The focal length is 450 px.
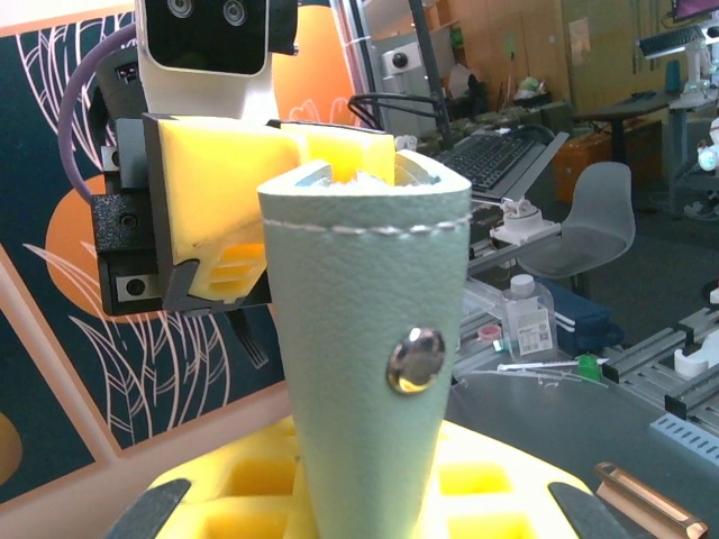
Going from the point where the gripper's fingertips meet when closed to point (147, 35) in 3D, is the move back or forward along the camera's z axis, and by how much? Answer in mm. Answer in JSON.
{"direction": "forward", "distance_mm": 55}

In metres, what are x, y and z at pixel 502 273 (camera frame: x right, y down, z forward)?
(0.432, 0.004, 1.320)

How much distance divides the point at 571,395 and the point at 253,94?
73.8cm

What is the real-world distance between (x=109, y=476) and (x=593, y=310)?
2.930 ft

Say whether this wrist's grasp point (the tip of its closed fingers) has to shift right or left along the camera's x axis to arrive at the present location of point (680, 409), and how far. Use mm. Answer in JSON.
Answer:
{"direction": "right", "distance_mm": 470}

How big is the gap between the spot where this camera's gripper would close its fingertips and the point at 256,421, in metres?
0.77

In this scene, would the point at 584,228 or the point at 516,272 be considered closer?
the point at 516,272

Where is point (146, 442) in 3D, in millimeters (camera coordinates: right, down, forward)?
(-357, 289, 746)

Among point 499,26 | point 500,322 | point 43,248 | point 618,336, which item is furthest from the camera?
point 499,26

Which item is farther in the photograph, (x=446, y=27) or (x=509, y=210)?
(x=446, y=27)

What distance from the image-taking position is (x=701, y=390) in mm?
655

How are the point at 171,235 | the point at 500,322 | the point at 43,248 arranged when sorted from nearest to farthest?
the point at 171,235 → the point at 43,248 → the point at 500,322

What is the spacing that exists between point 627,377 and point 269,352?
0.61 m

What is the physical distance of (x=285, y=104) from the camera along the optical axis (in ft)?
2.28

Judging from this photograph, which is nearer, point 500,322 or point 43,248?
point 43,248

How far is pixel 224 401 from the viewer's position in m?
0.78

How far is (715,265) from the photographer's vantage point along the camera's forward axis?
2.49 meters

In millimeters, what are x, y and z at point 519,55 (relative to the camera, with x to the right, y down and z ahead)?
(1609, -2149, 4374)

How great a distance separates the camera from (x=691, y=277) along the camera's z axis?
2.43 m

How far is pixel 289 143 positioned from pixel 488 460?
2.86 inches

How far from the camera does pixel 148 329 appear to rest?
70.4 cm

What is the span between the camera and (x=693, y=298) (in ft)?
7.41

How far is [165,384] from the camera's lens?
73.4cm

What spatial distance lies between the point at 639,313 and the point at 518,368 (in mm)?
1838

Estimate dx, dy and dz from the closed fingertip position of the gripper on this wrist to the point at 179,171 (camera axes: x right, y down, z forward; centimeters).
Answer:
(-4.2, -5.7, 0.7)

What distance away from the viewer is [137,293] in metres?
0.16

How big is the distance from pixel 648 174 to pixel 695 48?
1.10 m
